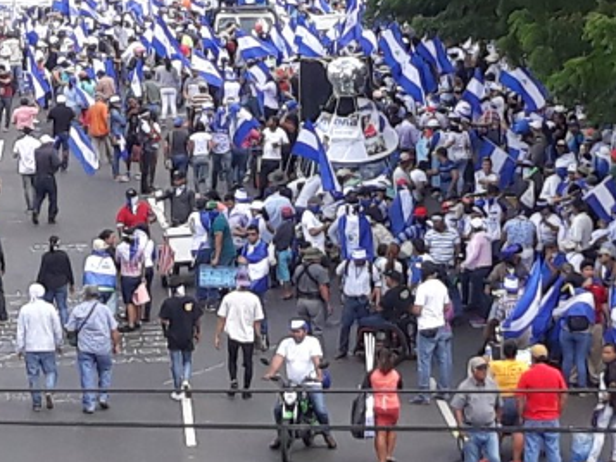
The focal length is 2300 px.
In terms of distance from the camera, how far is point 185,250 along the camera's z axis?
29857mm

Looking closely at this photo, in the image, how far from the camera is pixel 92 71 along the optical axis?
165 ft

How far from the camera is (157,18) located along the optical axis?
58.8 metres

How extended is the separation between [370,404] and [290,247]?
27.0 ft

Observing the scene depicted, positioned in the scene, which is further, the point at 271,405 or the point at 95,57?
the point at 95,57

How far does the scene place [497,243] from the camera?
29.5 meters

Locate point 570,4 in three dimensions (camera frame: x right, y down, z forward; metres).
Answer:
(3.52, -3.05, 30.84)

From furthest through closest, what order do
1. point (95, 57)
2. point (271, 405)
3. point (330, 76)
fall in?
point (95, 57), point (330, 76), point (271, 405)

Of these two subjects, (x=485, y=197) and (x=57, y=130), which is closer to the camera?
(x=485, y=197)

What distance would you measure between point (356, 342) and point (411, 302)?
6.00 ft

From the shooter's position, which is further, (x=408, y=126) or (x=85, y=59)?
(x=85, y=59)

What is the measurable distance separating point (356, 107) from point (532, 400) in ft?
66.8

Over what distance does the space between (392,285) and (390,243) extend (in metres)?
1.56

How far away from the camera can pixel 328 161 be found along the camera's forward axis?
33410 mm

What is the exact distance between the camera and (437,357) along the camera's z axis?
25622mm

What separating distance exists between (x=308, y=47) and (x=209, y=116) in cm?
342

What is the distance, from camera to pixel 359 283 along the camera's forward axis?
28.1 metres

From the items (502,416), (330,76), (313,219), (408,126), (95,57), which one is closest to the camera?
(502,416)

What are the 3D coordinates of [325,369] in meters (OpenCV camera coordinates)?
(0.21, 1.65, 27.35)

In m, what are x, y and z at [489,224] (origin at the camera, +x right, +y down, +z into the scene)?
(2.33, -0.08, 29.53)

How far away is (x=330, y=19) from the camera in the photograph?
183 feet

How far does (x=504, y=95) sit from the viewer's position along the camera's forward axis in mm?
40418

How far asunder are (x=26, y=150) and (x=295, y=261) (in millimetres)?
8163
